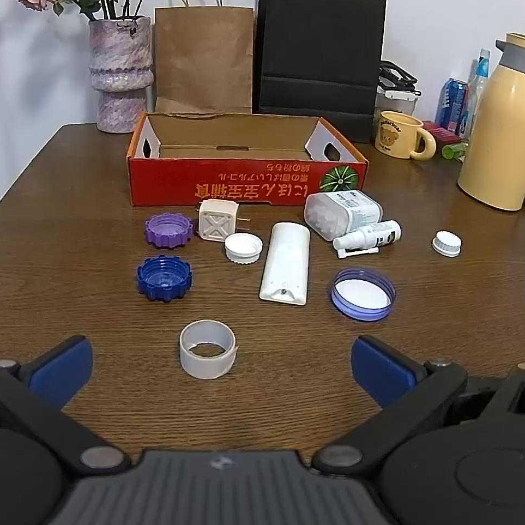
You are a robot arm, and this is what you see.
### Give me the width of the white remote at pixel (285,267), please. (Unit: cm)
It's about 4.6 cm across.

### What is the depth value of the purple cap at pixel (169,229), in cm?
That's 46.7 cm.

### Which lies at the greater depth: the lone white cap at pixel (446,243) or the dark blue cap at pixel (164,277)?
The lone white cap is farther.

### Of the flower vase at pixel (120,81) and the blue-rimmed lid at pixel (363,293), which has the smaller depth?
The blue-rimmed lid is the nearer one.

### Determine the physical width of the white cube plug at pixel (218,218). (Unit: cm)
Looks like 4.4 cm.

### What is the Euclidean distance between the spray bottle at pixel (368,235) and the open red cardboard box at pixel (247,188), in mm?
approx 173 mm

